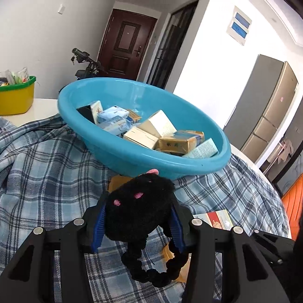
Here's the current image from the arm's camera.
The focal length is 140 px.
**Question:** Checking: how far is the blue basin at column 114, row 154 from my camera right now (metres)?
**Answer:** 0.136 m

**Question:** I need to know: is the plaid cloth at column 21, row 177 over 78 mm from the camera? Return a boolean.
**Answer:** True

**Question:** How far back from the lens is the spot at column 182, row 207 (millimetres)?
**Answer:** 95 mm

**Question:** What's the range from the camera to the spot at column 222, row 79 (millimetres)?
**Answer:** 1445 mm

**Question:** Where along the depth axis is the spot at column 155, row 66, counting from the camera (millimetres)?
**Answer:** 2745 mm

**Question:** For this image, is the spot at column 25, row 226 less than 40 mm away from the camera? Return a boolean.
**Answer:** False

